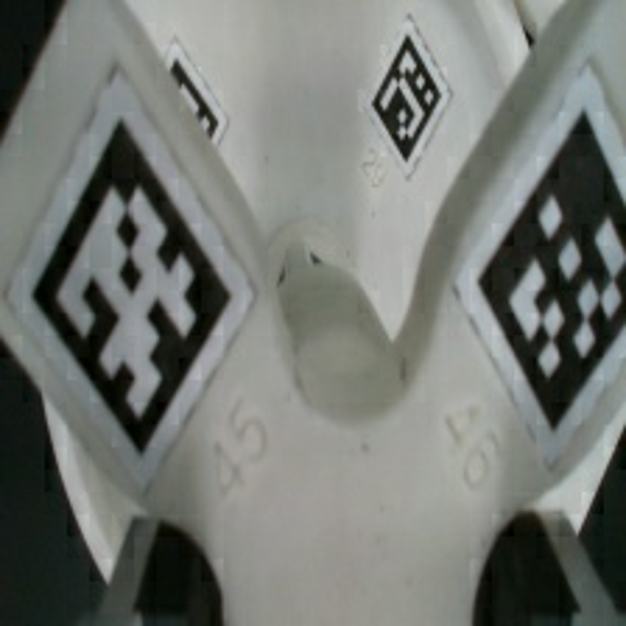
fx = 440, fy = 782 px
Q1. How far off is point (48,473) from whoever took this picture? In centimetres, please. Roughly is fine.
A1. 19 cm

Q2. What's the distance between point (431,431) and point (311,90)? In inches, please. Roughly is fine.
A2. 5 in

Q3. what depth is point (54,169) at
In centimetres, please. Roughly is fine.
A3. 6 cm

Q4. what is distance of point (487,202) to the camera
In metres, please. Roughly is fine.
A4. 0.06 m

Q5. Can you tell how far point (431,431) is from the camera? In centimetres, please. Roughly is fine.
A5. 7 cm

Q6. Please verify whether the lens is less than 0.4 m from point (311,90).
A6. Yes

